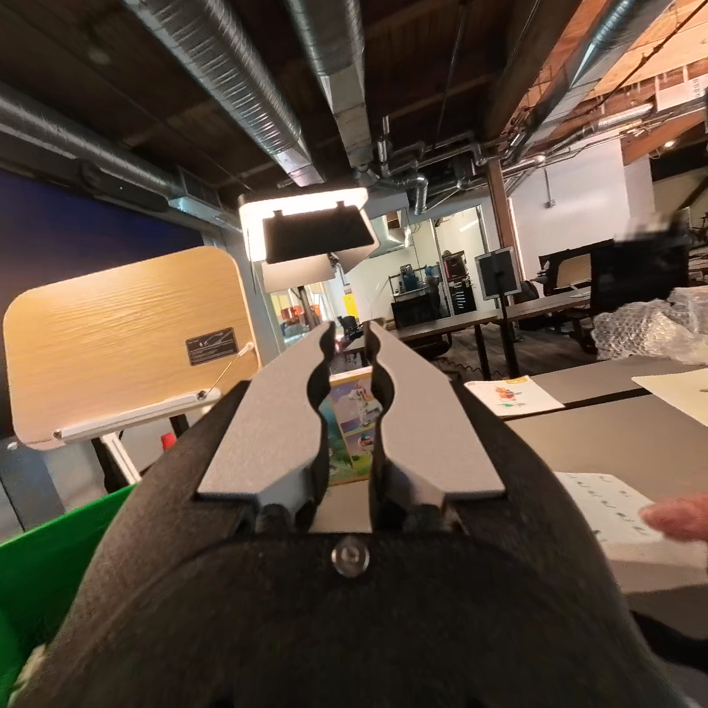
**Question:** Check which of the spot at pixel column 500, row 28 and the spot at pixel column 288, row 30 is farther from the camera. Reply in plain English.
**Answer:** The spot at pixel column 500, row 28.

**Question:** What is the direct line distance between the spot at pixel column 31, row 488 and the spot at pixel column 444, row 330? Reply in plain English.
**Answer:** Approximately 3.00 m.

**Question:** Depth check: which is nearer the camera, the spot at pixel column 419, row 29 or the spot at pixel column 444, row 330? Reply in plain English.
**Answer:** The spot at pixel column 444, row 330 is nearer the lens.

